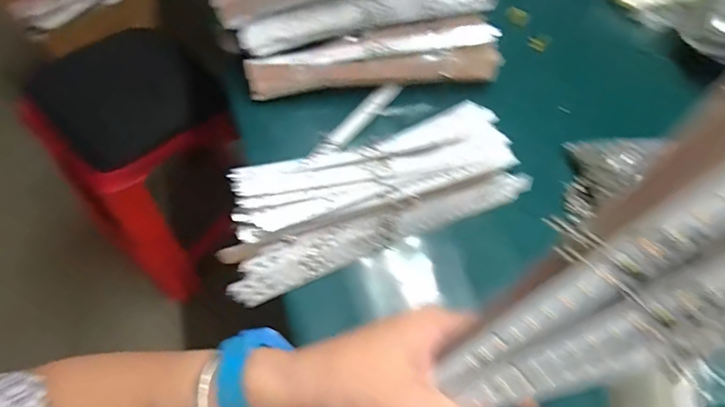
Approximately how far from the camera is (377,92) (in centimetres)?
57.0

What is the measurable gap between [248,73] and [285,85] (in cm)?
4.3

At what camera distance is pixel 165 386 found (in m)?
0.285

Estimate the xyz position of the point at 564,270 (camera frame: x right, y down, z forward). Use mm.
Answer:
(84, 28, 192)

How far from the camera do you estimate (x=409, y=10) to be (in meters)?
0.544

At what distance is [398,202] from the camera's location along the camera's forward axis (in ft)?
1.491

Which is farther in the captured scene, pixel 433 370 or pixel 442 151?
pixel 442 151

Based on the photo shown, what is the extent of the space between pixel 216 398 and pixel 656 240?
23.2cm

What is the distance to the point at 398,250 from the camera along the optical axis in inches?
17.78

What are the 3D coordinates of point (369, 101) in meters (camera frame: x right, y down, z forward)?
(0.009, -0.124, 0.561)

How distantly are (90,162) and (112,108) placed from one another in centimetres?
10.2

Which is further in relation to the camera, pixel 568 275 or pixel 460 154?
pixel 460 154

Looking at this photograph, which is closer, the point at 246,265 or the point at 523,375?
the point at 523,375

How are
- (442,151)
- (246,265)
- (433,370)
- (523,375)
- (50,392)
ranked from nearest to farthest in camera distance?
(523,375)
(433,370)
(50,392)
(246,265)
(442,151)

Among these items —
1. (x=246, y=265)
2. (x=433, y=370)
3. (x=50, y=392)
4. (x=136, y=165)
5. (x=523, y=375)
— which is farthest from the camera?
(x=136, y=165)

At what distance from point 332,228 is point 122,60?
1.863 ft

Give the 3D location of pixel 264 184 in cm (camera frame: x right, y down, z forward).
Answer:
(-9.0, -1.8, 42.8)

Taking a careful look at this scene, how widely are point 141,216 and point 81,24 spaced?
77.7 cm

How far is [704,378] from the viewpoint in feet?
1.233

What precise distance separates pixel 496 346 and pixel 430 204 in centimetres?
25.2

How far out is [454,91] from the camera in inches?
23.21

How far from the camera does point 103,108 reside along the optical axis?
77.5 centimetres

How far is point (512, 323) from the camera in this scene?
0.211 m
